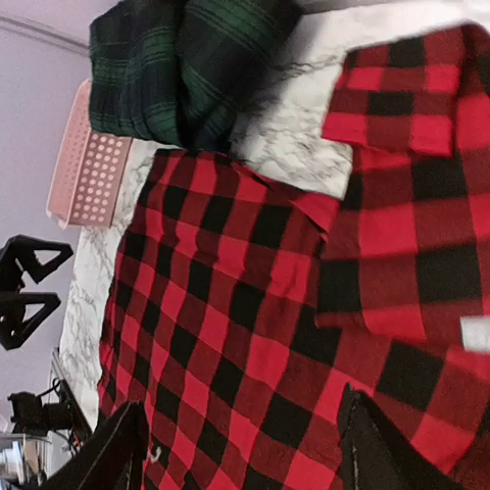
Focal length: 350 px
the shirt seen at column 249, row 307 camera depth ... 31.4 centimetres
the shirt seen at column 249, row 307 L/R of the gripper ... right
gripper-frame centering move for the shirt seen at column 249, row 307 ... right: 1.7 centimetres; down: 10.3 centimetres
